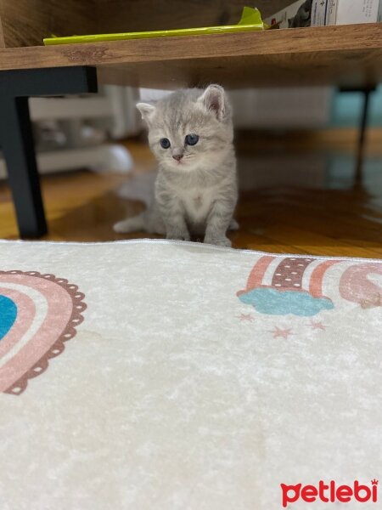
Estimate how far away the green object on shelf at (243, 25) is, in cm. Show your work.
Edges: (43, 40), (260, 17)
True span ≈ 17.0 cm
Span in the image = √((260 − 43)² + (40 − 17)²) = 218 px
Focal length ≈ 370 px
Distance = focal length × true span / span in the image = 370 × 17.0 / 218 = 28.9 cm
